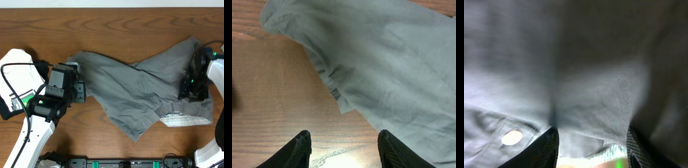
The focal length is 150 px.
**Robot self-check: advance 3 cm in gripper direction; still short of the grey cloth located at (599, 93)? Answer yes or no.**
No.

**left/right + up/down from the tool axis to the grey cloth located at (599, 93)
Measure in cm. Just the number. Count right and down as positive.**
0.4, -2.3

